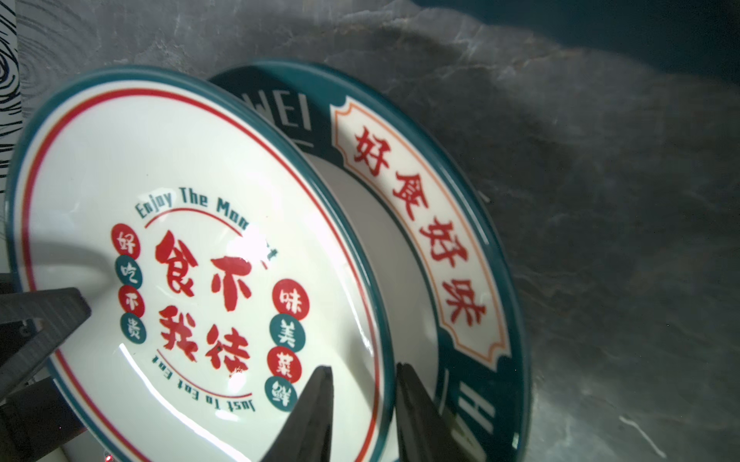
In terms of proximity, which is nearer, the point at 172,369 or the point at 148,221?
the point at 148,221

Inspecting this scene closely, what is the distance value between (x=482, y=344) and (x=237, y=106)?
10.3 cm

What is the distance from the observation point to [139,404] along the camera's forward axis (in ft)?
0.515

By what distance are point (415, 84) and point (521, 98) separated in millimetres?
38

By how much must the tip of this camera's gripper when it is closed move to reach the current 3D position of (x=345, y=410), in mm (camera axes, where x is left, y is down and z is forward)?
(5, 21, 15)

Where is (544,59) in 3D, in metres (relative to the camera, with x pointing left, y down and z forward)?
(-0.060, -0.052, 0.084)

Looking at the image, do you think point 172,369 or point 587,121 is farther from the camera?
point 172,369

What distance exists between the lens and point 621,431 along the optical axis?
8.9 cm

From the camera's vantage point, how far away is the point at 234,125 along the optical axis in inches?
3.46

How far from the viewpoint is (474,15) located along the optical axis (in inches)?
3.56

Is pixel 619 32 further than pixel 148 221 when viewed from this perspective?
No

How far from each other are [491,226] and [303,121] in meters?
0.073

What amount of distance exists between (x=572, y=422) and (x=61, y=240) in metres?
0.253

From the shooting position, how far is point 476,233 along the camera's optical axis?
6.9 centimetres

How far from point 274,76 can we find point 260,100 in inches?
0.51

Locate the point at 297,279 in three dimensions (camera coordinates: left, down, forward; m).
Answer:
(0.027, 0.020, 0.109)

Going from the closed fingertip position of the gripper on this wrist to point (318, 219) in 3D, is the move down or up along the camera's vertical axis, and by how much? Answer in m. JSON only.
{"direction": "up", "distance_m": 0.054}

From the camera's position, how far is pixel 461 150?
0.099 m

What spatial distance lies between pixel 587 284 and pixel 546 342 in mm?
25

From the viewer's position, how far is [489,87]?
3.62 inches

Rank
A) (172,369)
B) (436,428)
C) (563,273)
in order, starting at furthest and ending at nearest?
(172,369), (563,273), (436,428)

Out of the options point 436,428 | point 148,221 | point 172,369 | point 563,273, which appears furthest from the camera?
point 172,369

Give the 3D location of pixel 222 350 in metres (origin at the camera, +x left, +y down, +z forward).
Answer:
(0.072, 0.060, 0.136)

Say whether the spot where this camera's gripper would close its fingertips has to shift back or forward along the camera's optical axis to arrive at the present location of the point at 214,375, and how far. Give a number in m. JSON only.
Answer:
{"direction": "forward", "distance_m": 0.048}

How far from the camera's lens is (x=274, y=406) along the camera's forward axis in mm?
131

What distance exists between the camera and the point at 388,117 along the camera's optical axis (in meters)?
0.074

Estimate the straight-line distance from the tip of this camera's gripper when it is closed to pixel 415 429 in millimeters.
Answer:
33
